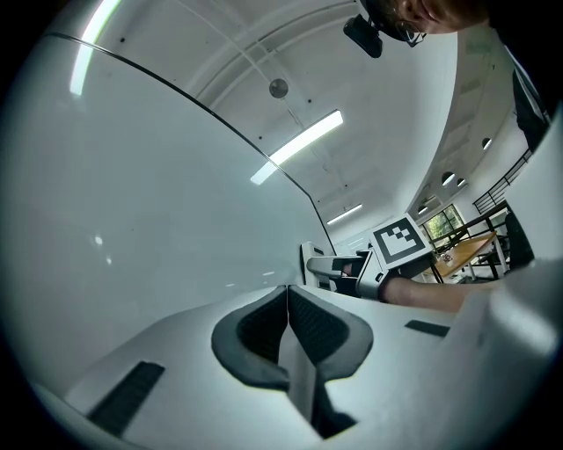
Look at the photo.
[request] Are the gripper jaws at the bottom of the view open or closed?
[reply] Closed, tips together
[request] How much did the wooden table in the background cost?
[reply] The photo doesn't show what the table cost.
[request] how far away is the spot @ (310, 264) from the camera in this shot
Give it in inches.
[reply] approximately 8.6 inches
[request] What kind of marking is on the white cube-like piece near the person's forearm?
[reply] A black and white square fiducial marker
